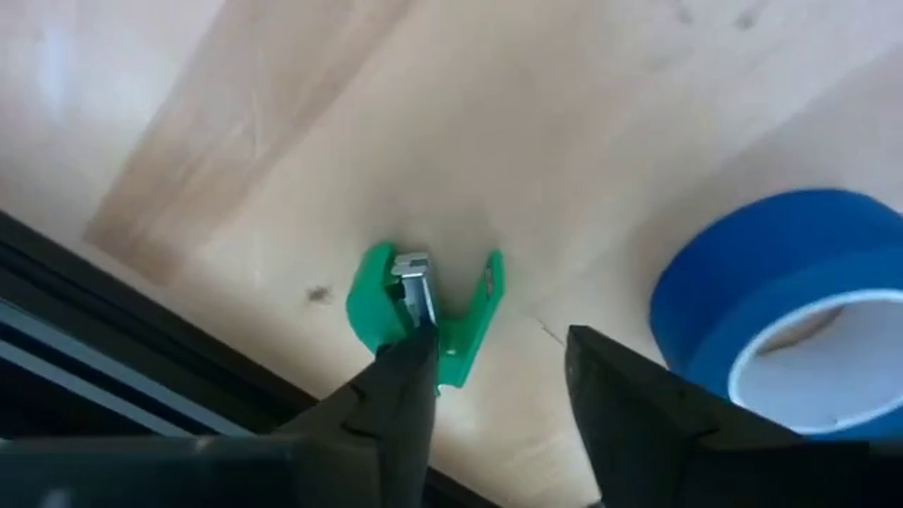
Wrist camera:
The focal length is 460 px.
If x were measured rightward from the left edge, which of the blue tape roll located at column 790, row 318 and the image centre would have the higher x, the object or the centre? The object
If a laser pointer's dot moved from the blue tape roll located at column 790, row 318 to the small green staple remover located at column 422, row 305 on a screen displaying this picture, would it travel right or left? Left
